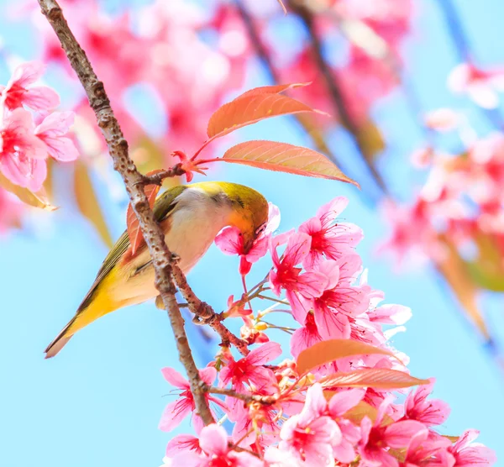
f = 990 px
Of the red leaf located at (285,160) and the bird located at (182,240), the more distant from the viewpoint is the bird.
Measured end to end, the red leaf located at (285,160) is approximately 42 mm.
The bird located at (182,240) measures 32 mm across.
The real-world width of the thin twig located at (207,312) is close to 5 mm.
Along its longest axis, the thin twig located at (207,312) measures 37 mm.
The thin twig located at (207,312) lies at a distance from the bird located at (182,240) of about 114 mm.
